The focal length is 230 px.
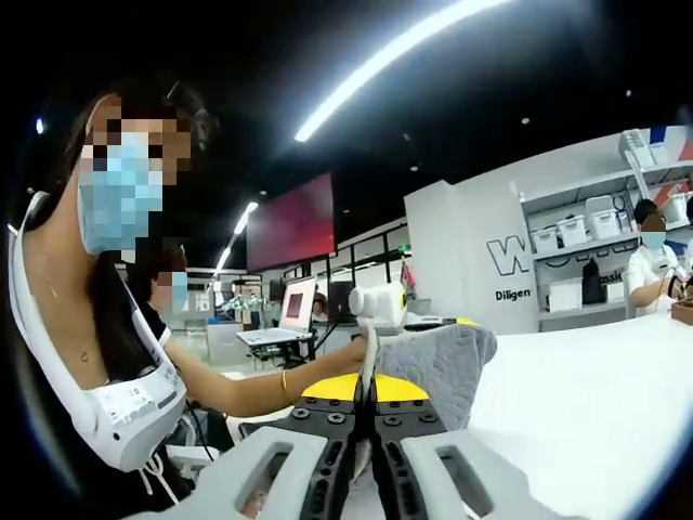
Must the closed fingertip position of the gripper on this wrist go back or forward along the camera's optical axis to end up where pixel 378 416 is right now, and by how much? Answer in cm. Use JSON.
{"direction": "back", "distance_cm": 5.8}

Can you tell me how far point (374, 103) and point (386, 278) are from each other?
3.336 meters

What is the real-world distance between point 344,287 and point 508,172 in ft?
9.305

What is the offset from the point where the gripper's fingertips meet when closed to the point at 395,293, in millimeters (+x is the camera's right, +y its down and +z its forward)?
(40, -24, 188)

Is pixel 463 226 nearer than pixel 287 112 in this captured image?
No

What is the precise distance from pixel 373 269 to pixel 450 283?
87.98 inches

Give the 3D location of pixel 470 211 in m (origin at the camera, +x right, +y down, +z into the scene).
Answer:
(1.545, -0.814, 2.816)

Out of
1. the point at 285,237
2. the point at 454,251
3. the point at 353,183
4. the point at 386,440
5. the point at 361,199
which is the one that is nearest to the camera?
the point at 386,440

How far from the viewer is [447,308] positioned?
2.832 meters

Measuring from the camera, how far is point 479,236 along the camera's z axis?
2.720 meters

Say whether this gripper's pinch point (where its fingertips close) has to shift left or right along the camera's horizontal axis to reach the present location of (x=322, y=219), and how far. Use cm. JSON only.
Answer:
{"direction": "left", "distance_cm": 15.7}

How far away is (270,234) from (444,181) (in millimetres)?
2779

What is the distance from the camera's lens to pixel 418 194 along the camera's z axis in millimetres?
3248

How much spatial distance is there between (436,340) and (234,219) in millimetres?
4445

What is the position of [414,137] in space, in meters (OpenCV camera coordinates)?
(0.638, -1.539, 2.249)

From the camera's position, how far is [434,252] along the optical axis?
3.023 meters

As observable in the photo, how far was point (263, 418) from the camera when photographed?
1.243 ft

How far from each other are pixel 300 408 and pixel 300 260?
89.8 cm

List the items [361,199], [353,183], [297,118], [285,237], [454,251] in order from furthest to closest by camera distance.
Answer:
[361,199] > [353,183] > [454,251] > [297,118] > [285,237]

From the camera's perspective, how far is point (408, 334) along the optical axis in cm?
31.6

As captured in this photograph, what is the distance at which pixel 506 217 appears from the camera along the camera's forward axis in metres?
2.446

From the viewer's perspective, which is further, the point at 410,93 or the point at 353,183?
the point at 353,183

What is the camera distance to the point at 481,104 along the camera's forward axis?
160.9 centimetres

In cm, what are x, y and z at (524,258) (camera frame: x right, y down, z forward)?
(203.4, -15.0, 226.0)

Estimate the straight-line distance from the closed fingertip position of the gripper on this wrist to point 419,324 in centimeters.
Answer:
23.1

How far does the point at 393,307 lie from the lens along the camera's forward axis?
30.5cm

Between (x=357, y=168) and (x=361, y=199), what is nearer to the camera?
(x=357, y=168)
